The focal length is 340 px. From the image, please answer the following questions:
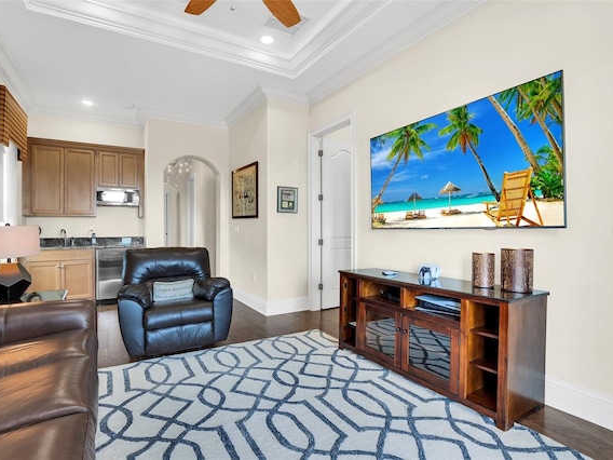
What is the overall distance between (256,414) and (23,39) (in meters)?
3.91

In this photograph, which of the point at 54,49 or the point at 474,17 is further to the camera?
the point at 54,49

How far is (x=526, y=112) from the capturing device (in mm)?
2210

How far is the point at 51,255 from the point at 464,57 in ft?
17.8

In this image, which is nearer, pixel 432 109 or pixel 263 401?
pixel 263 401

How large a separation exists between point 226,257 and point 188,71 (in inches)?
114

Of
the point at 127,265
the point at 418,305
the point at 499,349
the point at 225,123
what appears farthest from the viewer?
the point at 225,123

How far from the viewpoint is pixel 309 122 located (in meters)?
4.70

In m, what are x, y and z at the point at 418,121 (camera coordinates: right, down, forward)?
(0.98, -0.95, 3.00)

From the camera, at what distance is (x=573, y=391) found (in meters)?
2.04

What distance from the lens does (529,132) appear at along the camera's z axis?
2188 mm

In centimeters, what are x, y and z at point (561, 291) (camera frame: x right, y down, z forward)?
(156, 37, 210)

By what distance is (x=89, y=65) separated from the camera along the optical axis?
373cm

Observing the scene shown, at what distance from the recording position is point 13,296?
264 centimetres

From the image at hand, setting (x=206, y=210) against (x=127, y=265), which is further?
(x=206, y=210)

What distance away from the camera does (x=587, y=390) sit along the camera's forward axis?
6.51 feet

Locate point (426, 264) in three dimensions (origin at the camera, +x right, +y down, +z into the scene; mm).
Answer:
(1012, 287, 2884)

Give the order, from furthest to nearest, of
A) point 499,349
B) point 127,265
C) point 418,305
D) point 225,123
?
point 225,123
point 127,265
point 418,305
point 499,349

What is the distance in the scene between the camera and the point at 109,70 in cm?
386

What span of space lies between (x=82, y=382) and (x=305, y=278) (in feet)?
11.2

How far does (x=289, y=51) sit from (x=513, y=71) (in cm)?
234

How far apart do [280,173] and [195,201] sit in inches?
122

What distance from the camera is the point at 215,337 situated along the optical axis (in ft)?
10.2
